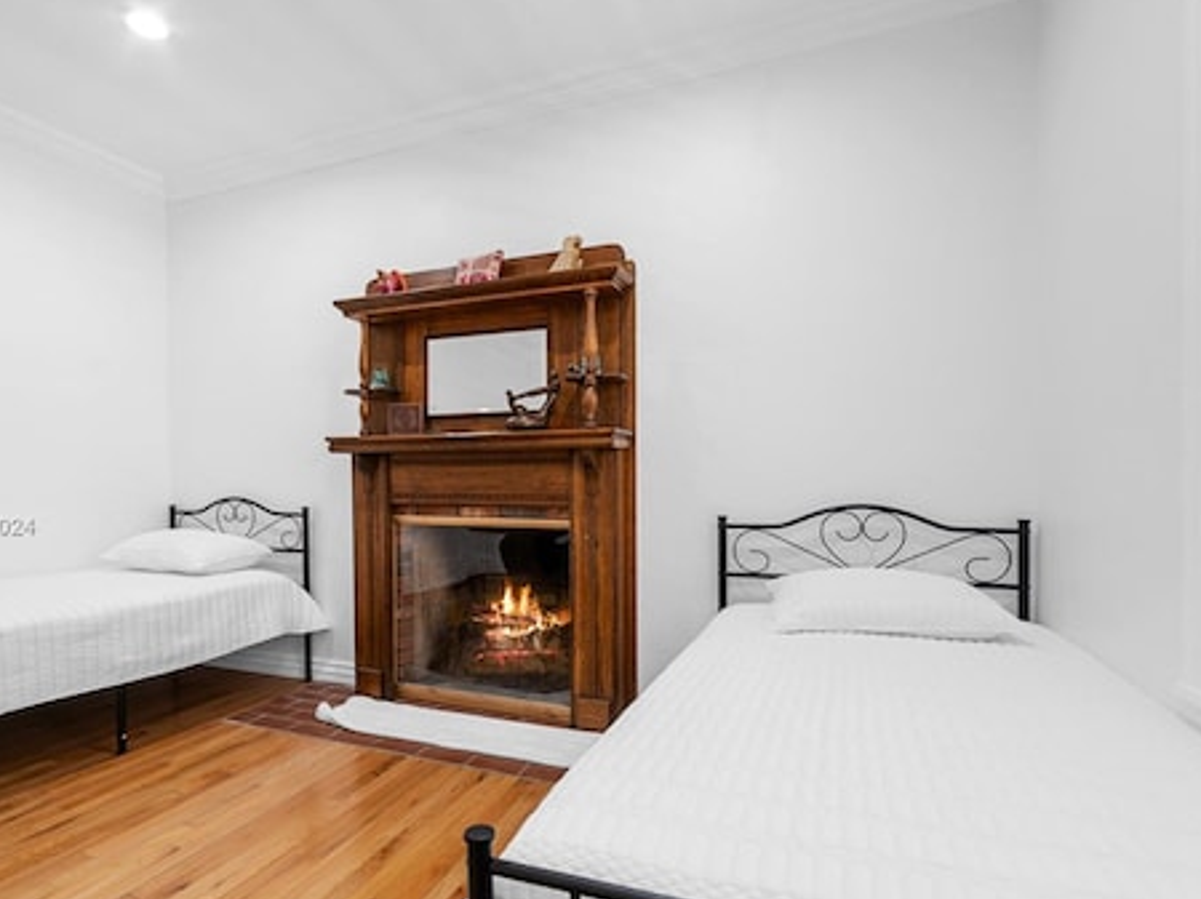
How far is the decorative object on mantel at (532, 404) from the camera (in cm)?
305.3
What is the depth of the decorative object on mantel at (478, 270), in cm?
310.4
